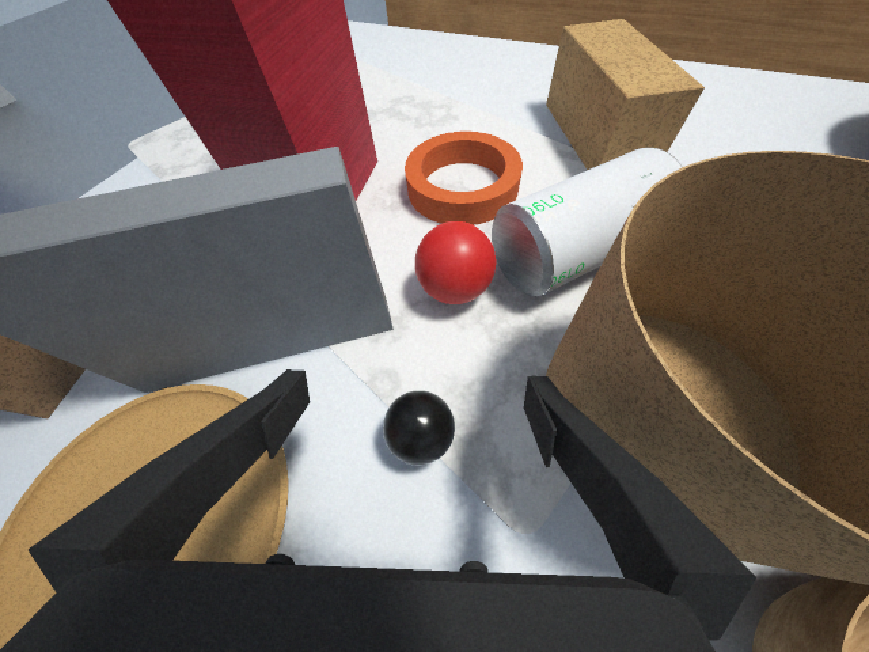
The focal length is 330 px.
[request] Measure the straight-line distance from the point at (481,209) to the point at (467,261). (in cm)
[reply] 9 centimeters
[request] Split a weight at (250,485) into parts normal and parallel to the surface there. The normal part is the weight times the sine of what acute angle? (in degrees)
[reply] 89°
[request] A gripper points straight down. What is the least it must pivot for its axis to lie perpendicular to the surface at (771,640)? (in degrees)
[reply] 73°
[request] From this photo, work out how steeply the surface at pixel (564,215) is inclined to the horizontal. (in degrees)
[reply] 18°
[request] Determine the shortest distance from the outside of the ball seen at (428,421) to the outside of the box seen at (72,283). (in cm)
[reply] 6 centimeters
